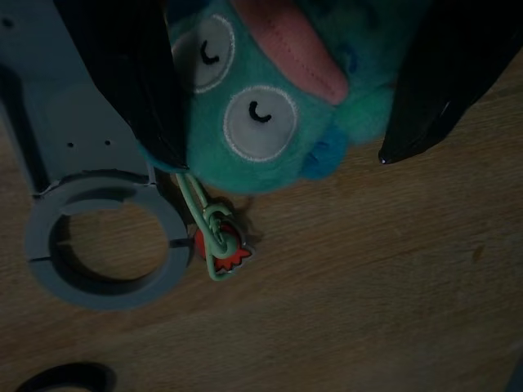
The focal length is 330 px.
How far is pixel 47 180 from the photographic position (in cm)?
18.2

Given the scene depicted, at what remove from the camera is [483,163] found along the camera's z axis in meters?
0.273

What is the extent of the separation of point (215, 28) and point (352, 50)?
3.7 centimetres

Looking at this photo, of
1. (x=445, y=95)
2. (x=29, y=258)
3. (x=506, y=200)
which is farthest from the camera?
(x=506, y=200)

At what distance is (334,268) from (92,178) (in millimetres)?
197

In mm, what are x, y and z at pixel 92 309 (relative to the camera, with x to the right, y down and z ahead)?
(-116, 80, 227)

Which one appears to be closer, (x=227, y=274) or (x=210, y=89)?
(x=210, y=89)

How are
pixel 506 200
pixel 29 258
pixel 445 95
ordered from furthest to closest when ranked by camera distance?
pixel 506 200, pixel 29 258, pixel 445 95

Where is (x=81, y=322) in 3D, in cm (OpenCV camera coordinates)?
(-12.7, 9.1, 23.2)

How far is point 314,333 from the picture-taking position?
31.1 centimetres

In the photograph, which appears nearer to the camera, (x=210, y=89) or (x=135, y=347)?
(x=210, y=89)

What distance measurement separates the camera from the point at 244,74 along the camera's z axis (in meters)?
0.090

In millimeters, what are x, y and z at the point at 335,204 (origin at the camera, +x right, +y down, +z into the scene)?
(55, 9, 249)

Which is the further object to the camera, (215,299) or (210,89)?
(215,299)

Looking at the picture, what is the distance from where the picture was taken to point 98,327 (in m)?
0.238

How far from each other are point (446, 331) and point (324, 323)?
0.163 metres

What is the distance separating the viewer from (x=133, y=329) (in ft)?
0.810

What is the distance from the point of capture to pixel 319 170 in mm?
108

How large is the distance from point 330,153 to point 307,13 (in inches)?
1.54

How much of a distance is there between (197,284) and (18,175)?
13.0 centimetres

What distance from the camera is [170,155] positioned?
91 millimetres

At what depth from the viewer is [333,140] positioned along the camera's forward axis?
0.097 meters

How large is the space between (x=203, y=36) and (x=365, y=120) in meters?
0.050
